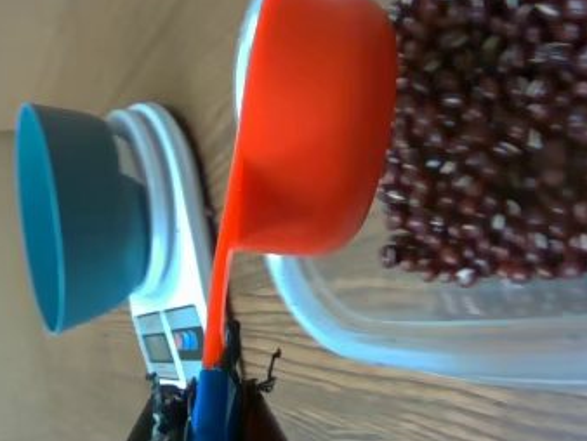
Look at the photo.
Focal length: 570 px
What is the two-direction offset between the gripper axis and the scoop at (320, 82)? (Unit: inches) 0.7 in right, 1.9 in up
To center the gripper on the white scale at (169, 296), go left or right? left
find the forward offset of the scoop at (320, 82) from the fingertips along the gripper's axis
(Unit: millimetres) 37 mm
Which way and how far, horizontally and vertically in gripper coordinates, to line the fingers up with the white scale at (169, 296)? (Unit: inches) 1.7 in left, 6.2 in down
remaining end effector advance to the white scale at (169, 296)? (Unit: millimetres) 276 mm
